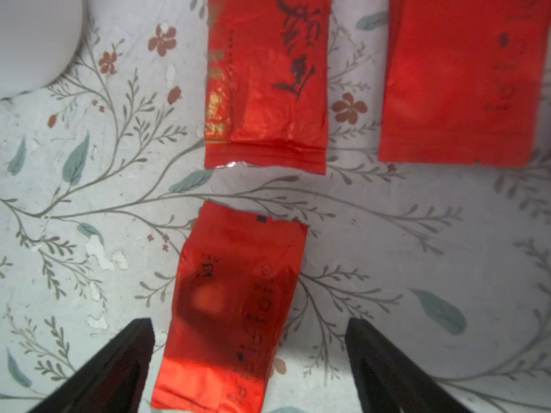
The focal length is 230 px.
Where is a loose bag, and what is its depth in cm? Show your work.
Pixel: (235, 304)
Endpoints: (172, 303), (284, 326)
Size in the image = sqrt((284 - 172)**2 + (326 - 303)**2) = 114 px
Real size ~ 5.4 cm
Depth = focal length * real size / size in the image = 230 * 5.4 / 114 = 10.9 cm
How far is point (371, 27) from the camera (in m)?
0.106
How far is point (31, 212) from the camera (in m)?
0.148
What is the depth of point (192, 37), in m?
0.124
